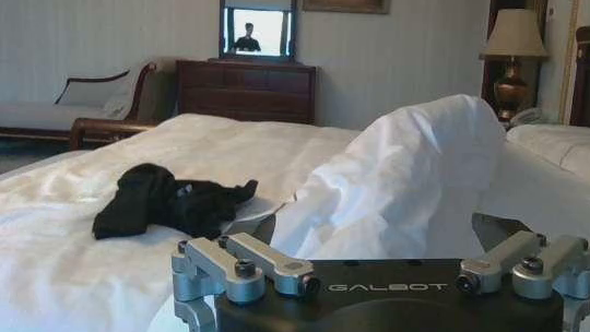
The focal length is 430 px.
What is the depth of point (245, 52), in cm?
401.7
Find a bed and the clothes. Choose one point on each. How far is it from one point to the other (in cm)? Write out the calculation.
Bed: at (66, 272), depth ≈ 62.4 cm
Clothes: at (168, 200), depth ≈ 83.7 cm
Gap in the image plane ≈ 9.1 cm
Depth gap = 83.7 - 62.4 = 21.3 cm
Straight-line distance = √(gap in the image plane² + depth gap²) = √(9.1² + 21.3²) = 23.2 cm
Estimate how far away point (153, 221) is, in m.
0.811
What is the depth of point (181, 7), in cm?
397.2
